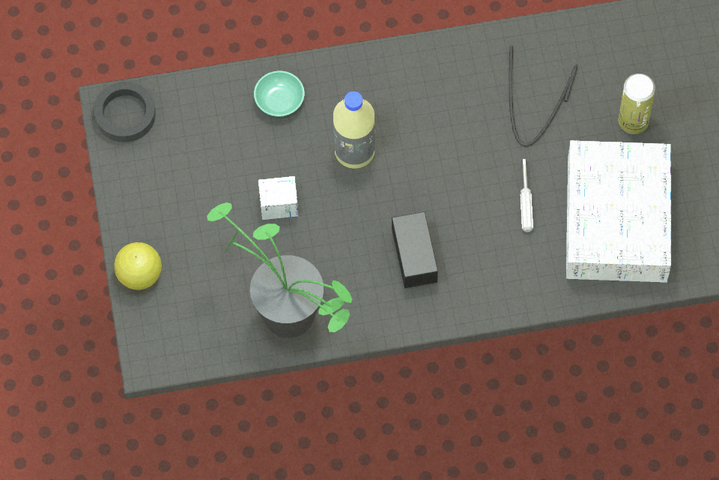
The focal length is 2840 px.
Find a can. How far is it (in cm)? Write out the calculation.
Position in the image: (636, 103)
Opposite edges: (621, 101), (651, 106)
Size in pixels = sqrt((651 - 621)^2 + (106 - 101)^2) = 30 px
True size ≈ 5.2 cm
Distance from the camera = focal length * true size / size in pixels = 2840 * 5.2 / 30 = 492.3 cm
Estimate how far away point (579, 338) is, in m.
5.504
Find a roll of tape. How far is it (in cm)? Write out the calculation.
Position in the image: (117, 92)
Opposite edges: (94, 116), (154, 107)
Size in pixels = sqrt((154 - 94)^2 + (116 - 107)^2) = 61 px
True size ≈ 10.4 cm
Distance from the camera = focal length * true size / size in pixels = 2840 * 10.4 / 61 = 484.2 cm
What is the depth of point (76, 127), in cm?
569.8
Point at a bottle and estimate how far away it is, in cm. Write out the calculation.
Position in the image: (353, 131)
Opposite edges: (334, 130), (374, 129)
Size in pixels = sqrt((374 - 334)^2 + (130 - 129)^2) = 40 px
True size ≈ 6.7 cm
Distance from the camera = focal length * true size / size in pixels = 2840 * 6.7 / 40 = 475.7 cm
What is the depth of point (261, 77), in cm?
494.8
